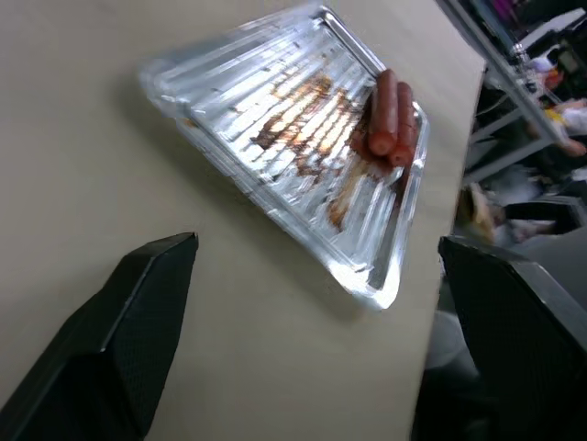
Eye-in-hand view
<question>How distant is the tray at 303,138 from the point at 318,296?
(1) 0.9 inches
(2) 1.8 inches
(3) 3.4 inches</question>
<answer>3</answer>
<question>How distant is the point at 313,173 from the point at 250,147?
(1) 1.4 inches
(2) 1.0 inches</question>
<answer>1</answer>
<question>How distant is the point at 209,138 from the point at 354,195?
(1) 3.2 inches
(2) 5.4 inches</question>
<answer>1</answer>
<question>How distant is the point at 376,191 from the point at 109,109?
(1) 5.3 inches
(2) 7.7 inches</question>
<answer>1</answer>
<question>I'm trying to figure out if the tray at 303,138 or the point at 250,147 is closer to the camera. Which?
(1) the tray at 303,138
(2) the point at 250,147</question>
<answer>2</answer>
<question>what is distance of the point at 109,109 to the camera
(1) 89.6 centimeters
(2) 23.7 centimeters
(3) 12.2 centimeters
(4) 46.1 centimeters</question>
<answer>3</answer>
